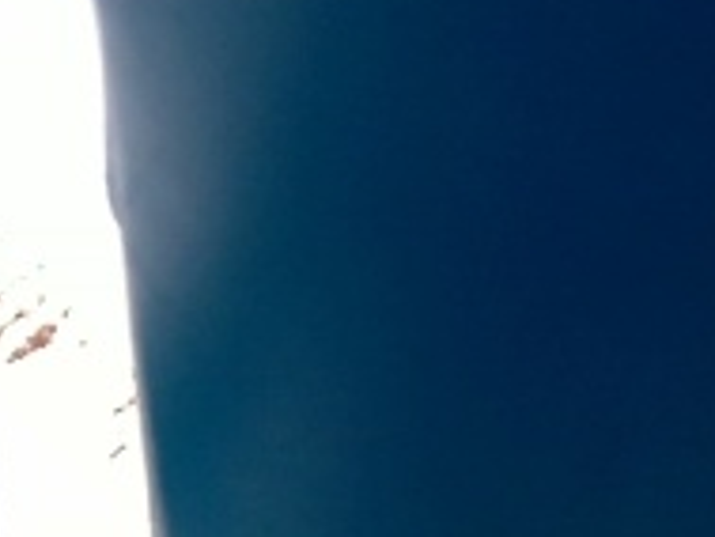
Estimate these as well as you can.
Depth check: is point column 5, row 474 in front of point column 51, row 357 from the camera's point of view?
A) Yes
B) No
A
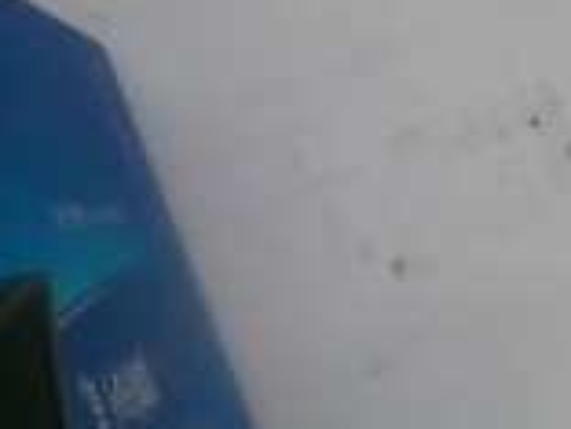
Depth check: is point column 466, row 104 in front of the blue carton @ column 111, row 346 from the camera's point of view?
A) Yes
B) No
B
